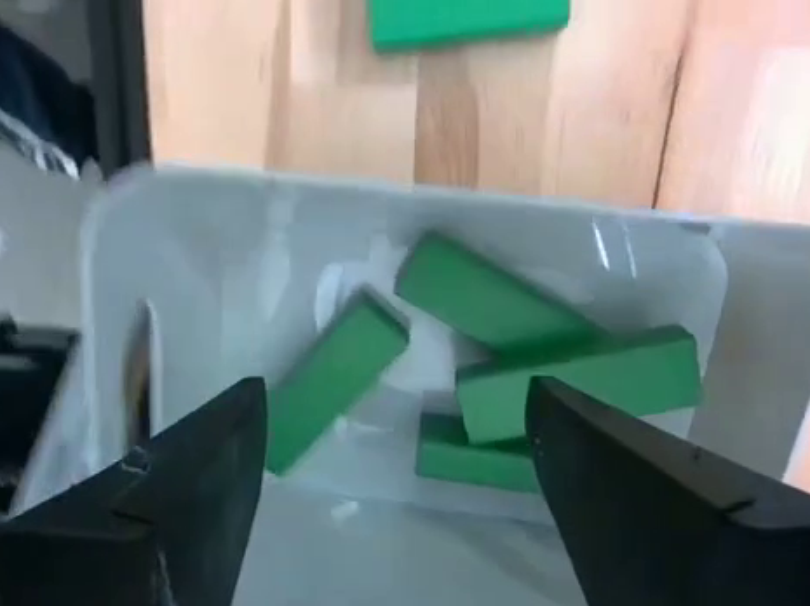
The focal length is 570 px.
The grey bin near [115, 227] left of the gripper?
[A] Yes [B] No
A
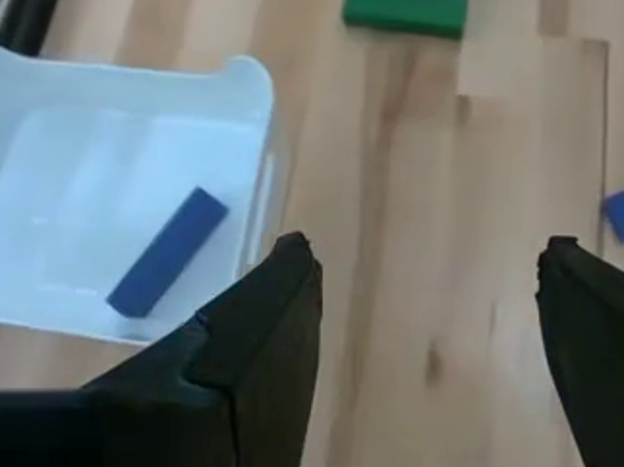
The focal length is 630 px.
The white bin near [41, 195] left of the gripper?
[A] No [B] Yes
B
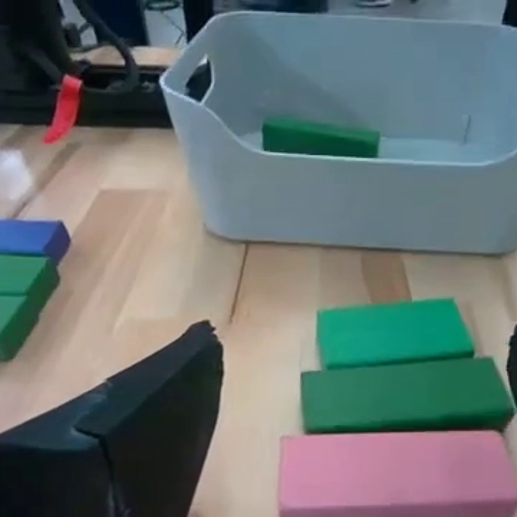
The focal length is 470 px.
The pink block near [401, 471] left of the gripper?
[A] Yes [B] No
B
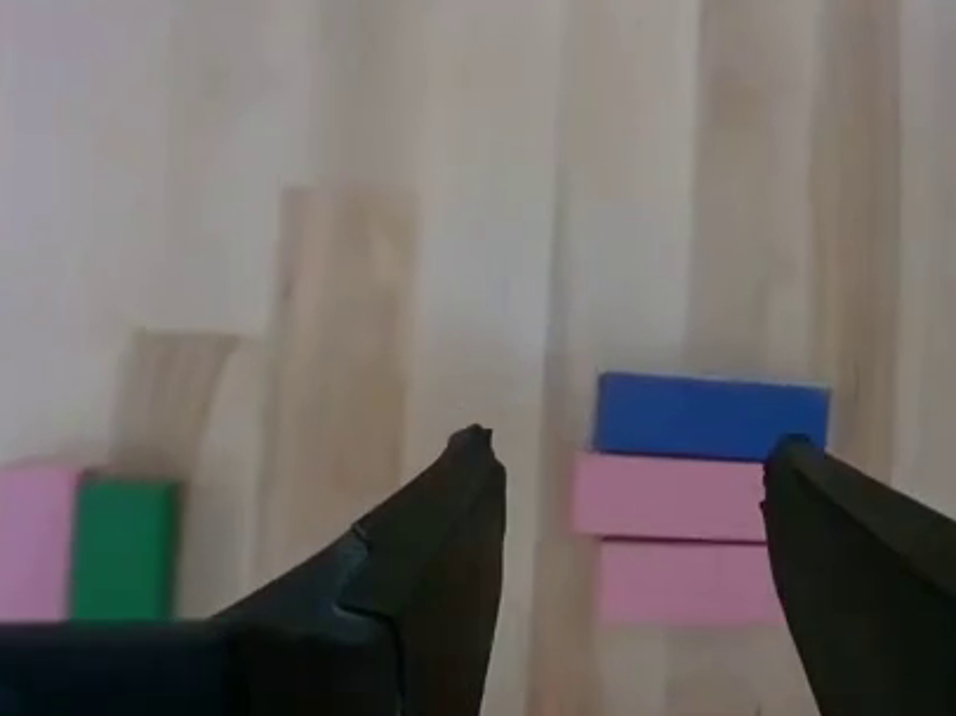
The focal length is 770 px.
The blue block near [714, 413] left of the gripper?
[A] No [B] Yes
A
